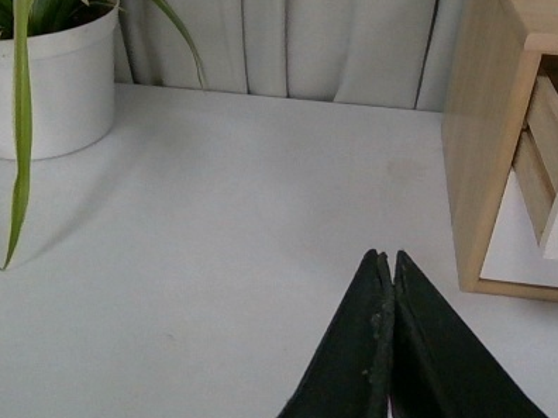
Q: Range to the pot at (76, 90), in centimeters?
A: roughly 55.6 centimeters
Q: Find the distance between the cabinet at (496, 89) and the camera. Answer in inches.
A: roughly 14.8 inches
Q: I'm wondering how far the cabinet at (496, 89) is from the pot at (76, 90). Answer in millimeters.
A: roughly 393 millimeters
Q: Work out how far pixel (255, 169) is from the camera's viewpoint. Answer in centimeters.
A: roughly 58.5 centimeters
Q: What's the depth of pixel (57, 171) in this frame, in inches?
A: roughly 23.1 inches
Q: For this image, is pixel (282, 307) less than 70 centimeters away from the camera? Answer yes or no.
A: yes
